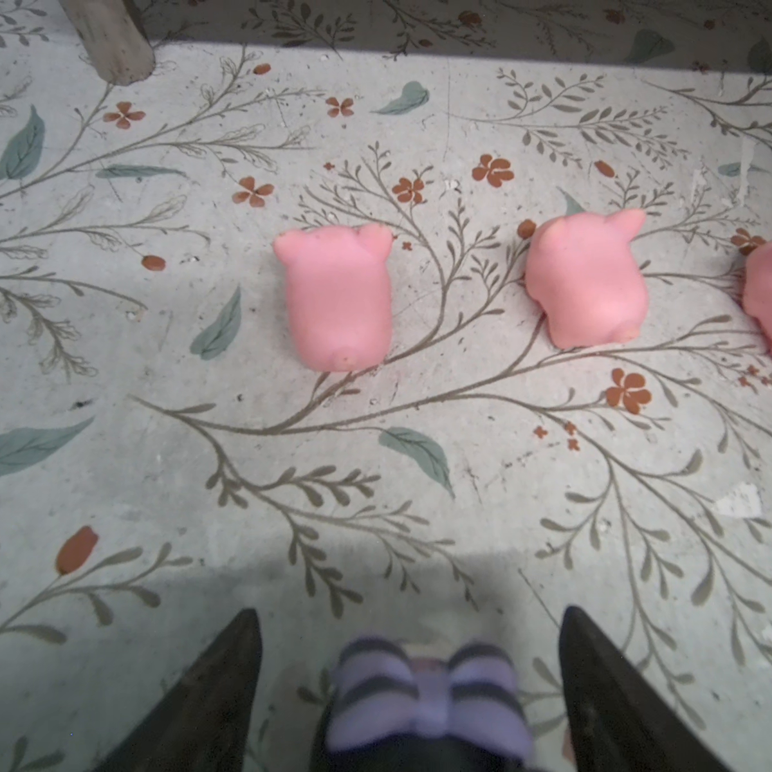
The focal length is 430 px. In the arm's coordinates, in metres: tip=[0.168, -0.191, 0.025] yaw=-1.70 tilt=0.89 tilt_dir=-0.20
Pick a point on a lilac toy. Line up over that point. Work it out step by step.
Lilac toy: pixel (426, 696)
Where the gripper would land: (405, 637)
Offset right in the picture ≈ 0.000 m
Offset up in the picture ≈ -0.005 m
Picture right, in the arm's axes = (cos(yaw), sin(yaw)) = (cos(-1.70), sin(-1.70)) = (-0.129, -0.992)
Picture up, in the arm's axes = (-sin(yaw), cos(yaw)) = (0.992, -0.129)
Move = offset right * picture right + offset up * picture up = 0.000 * (-0.129, -0.992) + (-0.005) * (0.992, -0.129) = (-0.005, 0.001) m
Goal = tip + move = (0.168, -0.191) + (-0.005, 0.001) = (0.163, -0.190) m
Distance to move = sqrt((-0.005)^2 + 0.001^2) = 0.005 m
Lined up before moving (within 0.02 m)? 0.005 < 0.02, so yes
